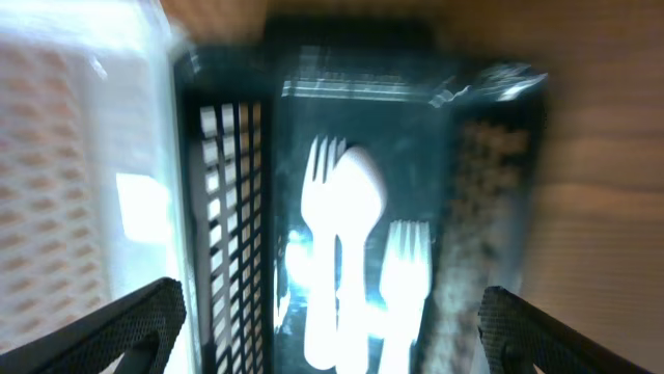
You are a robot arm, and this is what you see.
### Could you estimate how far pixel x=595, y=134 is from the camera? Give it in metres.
0.182 m.

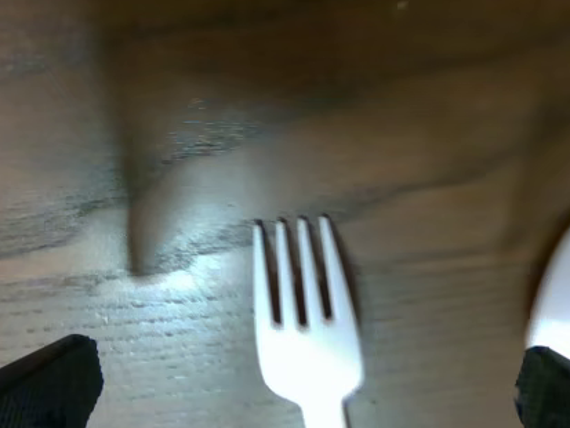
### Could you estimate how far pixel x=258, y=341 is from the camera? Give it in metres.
0.117 m.

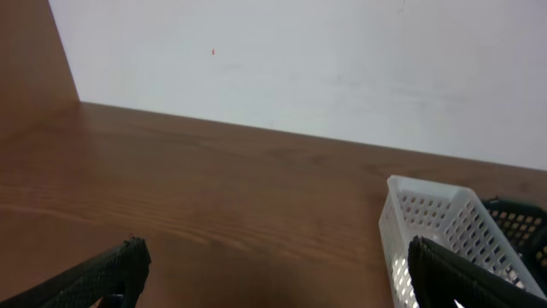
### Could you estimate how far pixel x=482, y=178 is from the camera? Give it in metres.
0.597 m.

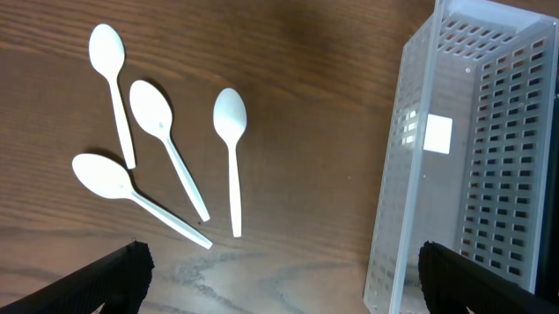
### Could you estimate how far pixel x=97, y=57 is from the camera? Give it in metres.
0.319 m.

